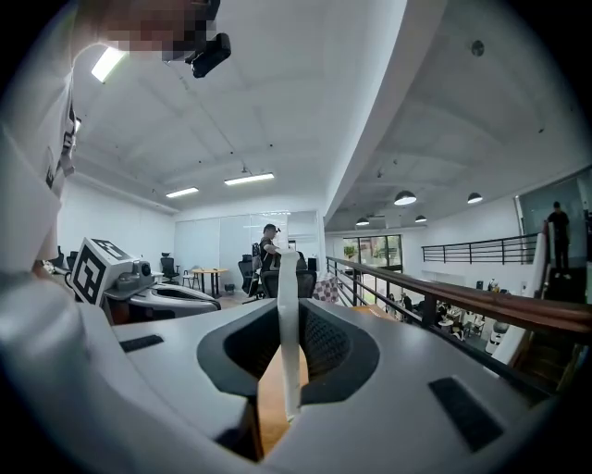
Measured from the camera, the straw at pixel x=288, y=324 is 0.09 m away.
From the lens, the point at x=254, y=191 is about 4.25 m away.
The picture puts the point at x=214, y=280 at a depth of 3.59 m.
The scene depth at the point at x=396, y=151 is 2.85 m.
The difference in camera distance, the point at x=277, y=214 minus the point at x=336, y=295, is 2.12 m.
The z-distance from the camera to the point at x=312, y=244 is 4.10 m.
